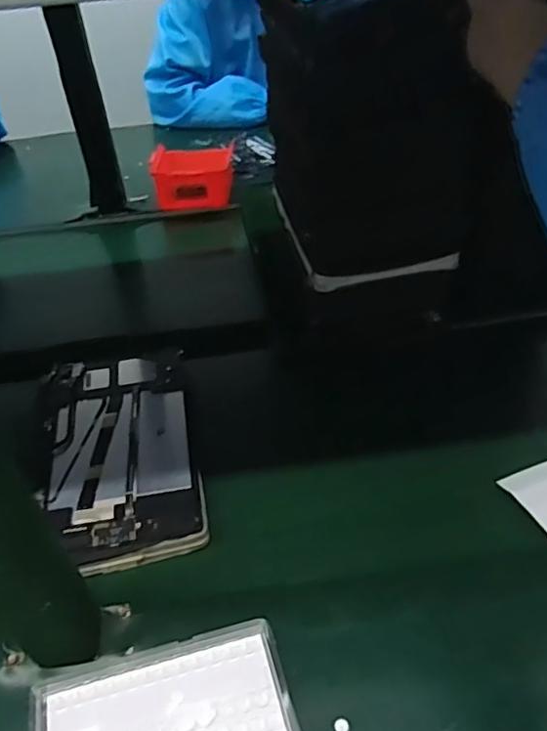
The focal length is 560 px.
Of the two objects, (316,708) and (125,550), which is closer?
(316,708)

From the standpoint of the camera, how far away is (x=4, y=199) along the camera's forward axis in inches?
46.09

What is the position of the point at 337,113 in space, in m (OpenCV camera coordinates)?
(0.065, -0.259, 0.597)

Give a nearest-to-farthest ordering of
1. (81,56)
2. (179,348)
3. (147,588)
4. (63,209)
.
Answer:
(147,588) < (179,348) < (81,56) < (63,209)

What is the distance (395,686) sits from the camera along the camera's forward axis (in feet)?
1.312

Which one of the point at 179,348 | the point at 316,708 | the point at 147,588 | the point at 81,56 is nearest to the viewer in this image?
the point at 316,708

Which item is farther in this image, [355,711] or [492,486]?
[492,486]

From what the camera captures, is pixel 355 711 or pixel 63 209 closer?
pixel 355 711

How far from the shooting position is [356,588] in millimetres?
472

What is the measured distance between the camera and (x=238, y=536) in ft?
1.692

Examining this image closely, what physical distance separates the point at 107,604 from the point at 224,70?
3.661 feet

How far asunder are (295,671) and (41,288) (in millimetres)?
1370

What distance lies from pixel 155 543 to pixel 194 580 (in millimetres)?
46

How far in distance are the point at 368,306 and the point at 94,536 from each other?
382 millimetres

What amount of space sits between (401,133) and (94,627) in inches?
21.97

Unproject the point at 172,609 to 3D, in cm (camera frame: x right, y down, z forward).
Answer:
(-8.2, 19.7, 44.2)

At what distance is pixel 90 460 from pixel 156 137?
916 mm

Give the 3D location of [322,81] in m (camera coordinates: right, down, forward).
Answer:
(0.049, -0.285, 0.583)

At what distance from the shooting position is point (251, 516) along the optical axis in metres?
0.540

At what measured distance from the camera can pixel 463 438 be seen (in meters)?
0.608

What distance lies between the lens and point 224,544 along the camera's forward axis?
505mm

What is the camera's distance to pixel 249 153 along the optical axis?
1060 millimetres

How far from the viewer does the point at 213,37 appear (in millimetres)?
1171
